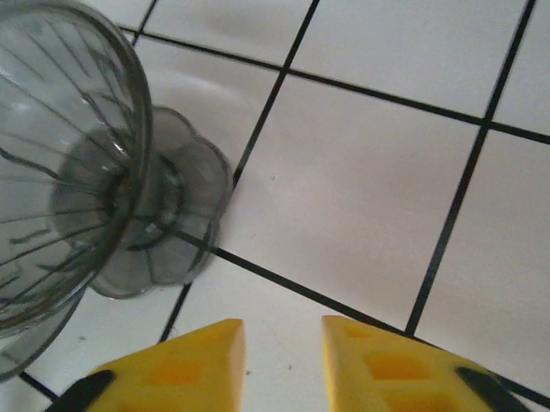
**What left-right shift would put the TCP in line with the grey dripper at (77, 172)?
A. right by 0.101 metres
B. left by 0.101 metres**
B

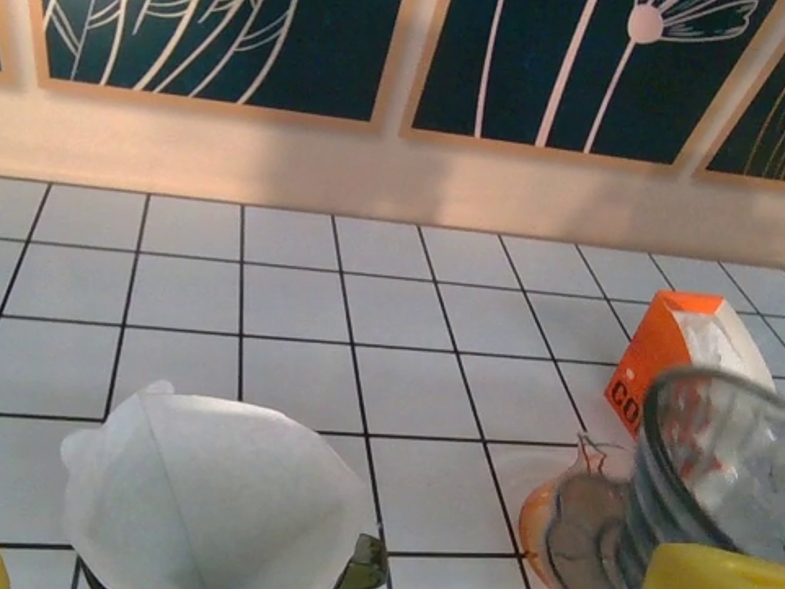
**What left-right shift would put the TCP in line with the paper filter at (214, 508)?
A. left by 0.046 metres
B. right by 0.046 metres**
A

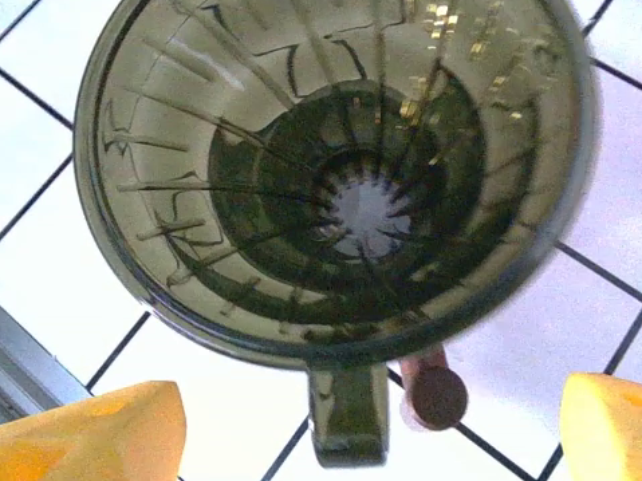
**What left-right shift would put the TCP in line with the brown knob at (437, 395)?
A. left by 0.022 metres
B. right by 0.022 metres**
B

